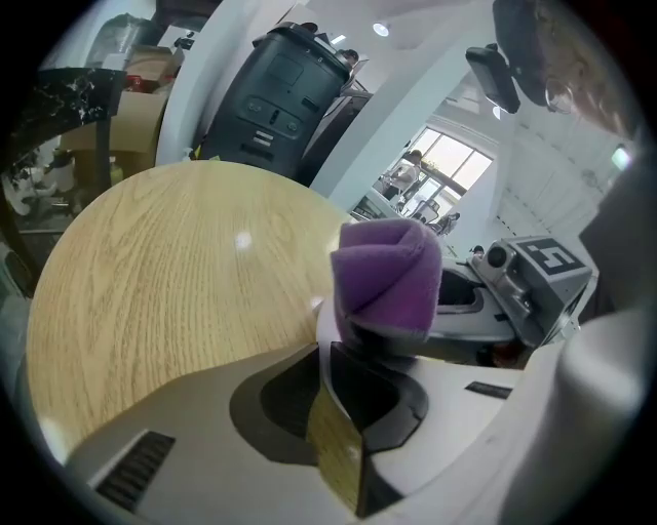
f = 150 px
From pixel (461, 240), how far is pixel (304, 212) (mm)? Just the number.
4886
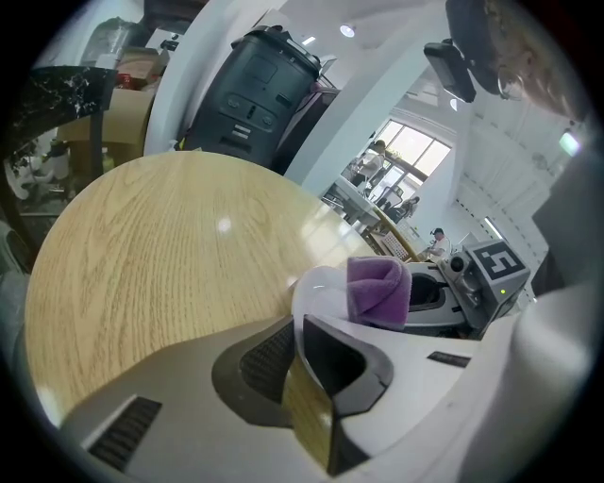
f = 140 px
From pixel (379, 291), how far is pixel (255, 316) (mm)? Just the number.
99
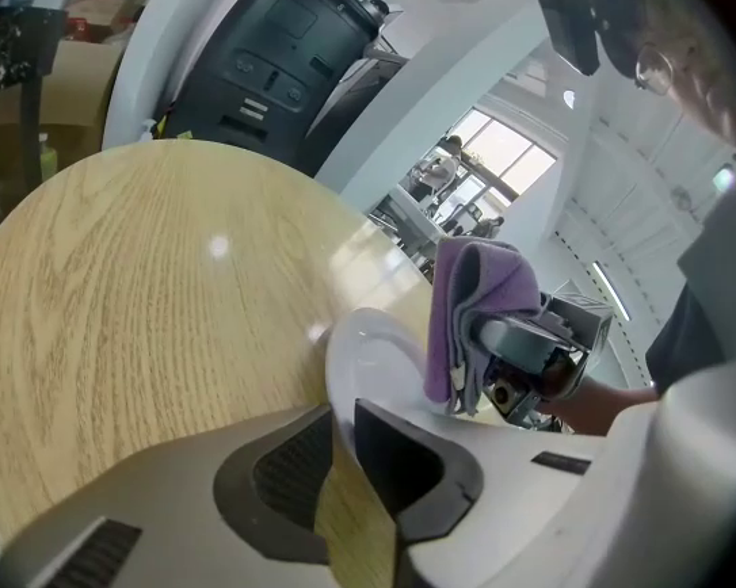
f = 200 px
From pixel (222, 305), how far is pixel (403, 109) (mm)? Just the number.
821
